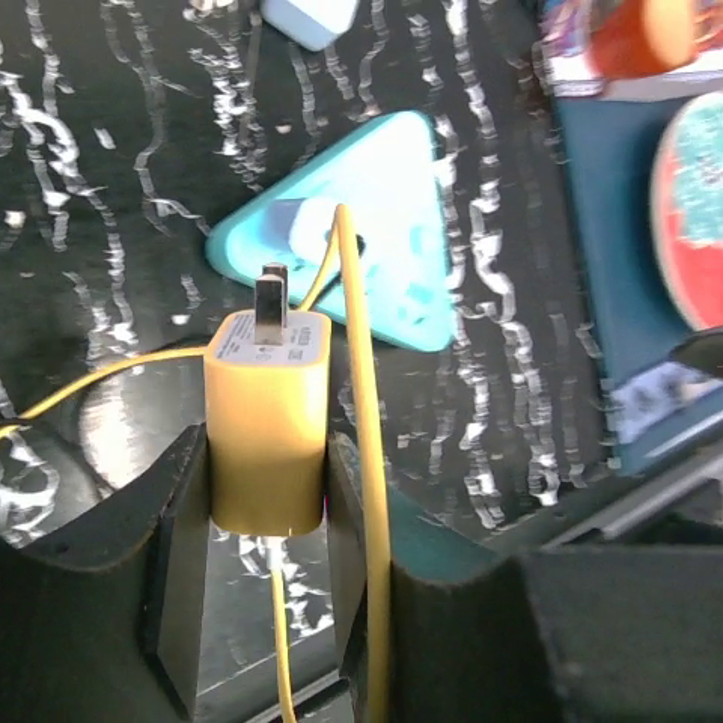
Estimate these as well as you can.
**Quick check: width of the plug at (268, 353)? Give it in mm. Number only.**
26

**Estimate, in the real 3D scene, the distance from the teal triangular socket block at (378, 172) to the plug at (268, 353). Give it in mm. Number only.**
218

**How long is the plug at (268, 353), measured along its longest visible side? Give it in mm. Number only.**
61

